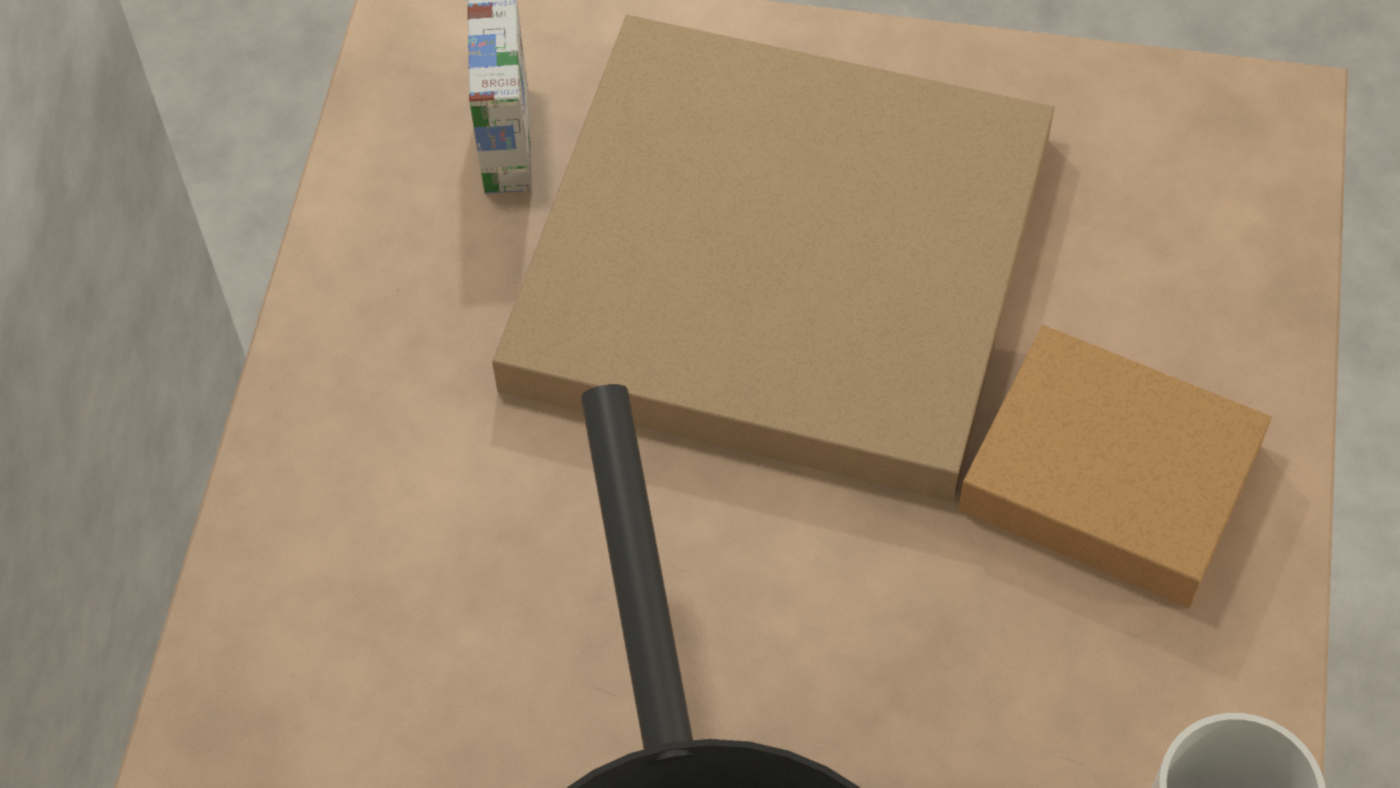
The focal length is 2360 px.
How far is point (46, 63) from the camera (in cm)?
138.1
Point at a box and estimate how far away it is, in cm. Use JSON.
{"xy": [1114, 465], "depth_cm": 116.9}
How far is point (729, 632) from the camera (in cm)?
116.2
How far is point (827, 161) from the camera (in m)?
1.266
